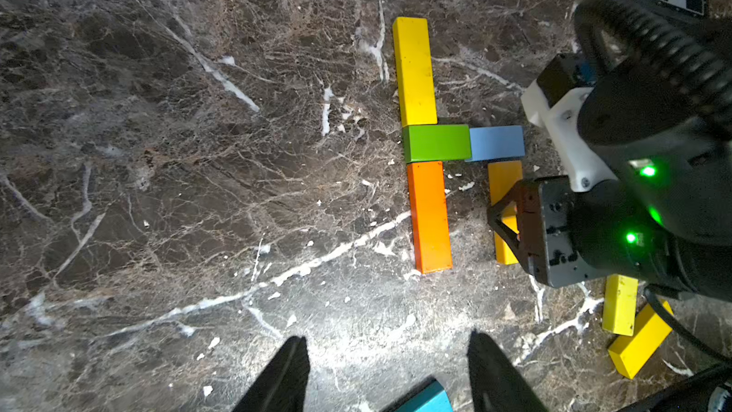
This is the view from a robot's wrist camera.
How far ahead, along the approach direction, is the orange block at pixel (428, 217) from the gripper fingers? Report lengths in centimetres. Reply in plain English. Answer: Along the tool axis, the orange block at pixel (428, 217) sits beyond the tool tip by 16.0 centimetres.
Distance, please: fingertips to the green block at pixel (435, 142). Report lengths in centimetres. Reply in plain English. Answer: The Euclidean distance from the gripper fingertips to the green block at pixel (435, 142) is 19.9 centimetres.
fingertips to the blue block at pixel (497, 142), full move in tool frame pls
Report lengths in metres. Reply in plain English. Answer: Using the gripper's own axes, the move from the fingertips to the blue block at pixel (497, 142) is 0.108 metres right, 0.020 metres down and 0.212 metres forward.
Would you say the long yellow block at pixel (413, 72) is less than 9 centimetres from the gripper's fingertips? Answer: No
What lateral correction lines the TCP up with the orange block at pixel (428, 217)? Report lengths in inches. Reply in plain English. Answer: Compared with the fingertips, the orange block at pixel (428, 217) sits off to the side by 1.5 inches right.
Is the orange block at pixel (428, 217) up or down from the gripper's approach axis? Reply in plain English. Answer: In the gripper's frame, pointing straight at the orange block at pixel (428, 217) requires the gripper to move down.
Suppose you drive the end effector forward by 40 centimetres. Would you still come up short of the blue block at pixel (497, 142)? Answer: No
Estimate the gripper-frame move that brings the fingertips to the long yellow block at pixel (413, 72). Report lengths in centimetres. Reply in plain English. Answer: In the gripper's own frame, the offset from the fingertips to the long yellow block at pixel (413, 72) is 2.6 centimetres right, 3.9 centimetres up and 21.8 centimetres forward.
